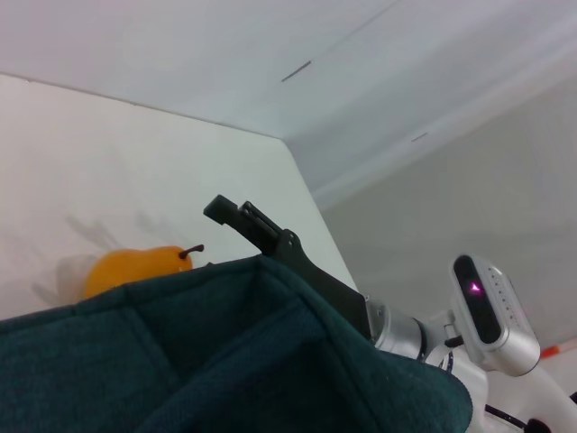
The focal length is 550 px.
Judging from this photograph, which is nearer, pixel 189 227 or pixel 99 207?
pixel 99 207

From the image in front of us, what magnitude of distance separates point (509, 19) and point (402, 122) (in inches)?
12.77

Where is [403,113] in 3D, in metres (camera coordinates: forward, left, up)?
(1.050, -0.230, 0.202)

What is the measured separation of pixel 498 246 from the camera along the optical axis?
5.034 feet

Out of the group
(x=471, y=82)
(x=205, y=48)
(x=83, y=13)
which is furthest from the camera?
(x=471, y=82)

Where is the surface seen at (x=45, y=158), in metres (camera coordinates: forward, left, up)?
(0.430, 0.184, 0.047)

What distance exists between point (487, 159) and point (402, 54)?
2.735 ft

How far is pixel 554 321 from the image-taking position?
60.65 inches

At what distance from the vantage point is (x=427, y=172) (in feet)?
5.058

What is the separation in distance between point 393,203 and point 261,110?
0.926 m

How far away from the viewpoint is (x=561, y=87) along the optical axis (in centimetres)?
141.6

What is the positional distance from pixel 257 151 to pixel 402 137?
0.545 meters

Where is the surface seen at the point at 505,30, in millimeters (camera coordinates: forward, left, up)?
(844, -339, 288)

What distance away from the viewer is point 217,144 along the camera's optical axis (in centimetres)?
69.3

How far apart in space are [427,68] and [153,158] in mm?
498

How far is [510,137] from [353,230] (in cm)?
49.6

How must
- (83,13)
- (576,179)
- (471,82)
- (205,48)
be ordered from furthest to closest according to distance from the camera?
(576,179), (471,82), (205,48), (83,13)

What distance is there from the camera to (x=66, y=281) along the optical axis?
0.396 metres

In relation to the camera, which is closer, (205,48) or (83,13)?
(83,13)

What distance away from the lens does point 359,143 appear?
1.128 m

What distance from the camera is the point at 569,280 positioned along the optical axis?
59.33 inches

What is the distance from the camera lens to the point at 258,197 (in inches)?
28.78

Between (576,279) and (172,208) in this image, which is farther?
(576,279)
